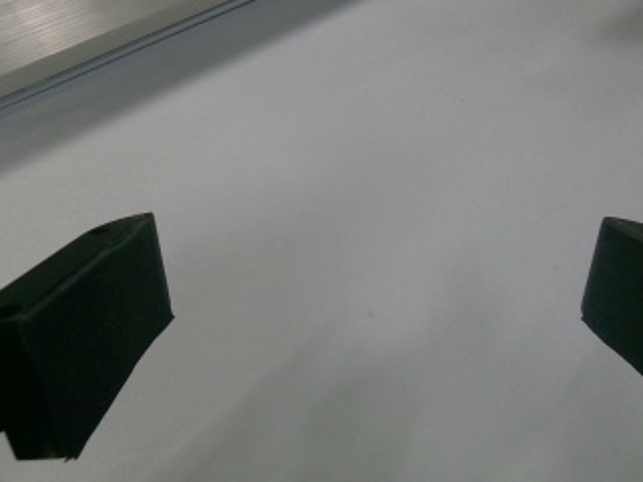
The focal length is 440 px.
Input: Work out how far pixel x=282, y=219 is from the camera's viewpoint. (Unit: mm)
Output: 171
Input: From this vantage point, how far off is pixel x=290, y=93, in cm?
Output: 21.7
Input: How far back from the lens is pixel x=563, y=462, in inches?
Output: 4.6
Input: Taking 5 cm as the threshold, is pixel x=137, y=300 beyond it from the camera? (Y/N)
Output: Y.
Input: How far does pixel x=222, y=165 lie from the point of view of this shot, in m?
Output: 0.189
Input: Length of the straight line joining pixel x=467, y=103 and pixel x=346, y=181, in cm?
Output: 7.9
